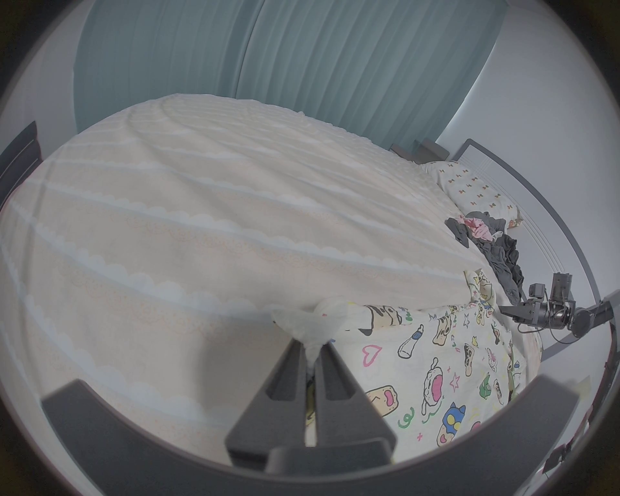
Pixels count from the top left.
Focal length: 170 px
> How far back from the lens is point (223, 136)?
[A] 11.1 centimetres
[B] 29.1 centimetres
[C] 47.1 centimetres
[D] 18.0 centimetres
[B] 29.1 centimetres
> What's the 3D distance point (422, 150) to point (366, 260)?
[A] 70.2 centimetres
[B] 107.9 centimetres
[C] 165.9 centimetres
[C] 165.9 centimetres
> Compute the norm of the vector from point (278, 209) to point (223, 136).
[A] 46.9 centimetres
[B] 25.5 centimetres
[B] 25.5 centimetres
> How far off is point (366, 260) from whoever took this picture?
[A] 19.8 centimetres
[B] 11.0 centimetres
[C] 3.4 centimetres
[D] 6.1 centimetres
[A] 19.8 centimetres
